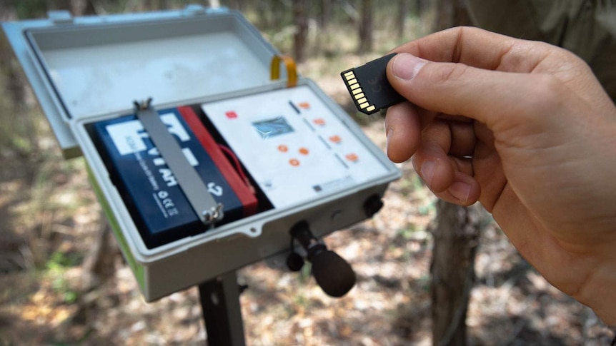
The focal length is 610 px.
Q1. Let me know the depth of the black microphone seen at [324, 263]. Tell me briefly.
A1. About 55.3 cm from the camera.

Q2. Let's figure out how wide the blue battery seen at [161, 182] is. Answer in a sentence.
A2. I'd put it at 11.1 cm.

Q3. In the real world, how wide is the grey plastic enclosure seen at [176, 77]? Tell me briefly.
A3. Close to 26.2 cm.

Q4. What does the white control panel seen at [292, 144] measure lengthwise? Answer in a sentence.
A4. It's about 19.9 cm long.

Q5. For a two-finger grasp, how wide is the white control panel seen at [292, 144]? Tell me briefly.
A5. About 11.9 cm.

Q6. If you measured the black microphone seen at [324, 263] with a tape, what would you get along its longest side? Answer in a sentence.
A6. It's 7.6 cm long.

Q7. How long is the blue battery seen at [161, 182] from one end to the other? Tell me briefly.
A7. Estimated 15.9 cm.

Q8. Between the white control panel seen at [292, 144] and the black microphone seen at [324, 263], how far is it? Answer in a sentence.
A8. That's roughly 14.4 cm.

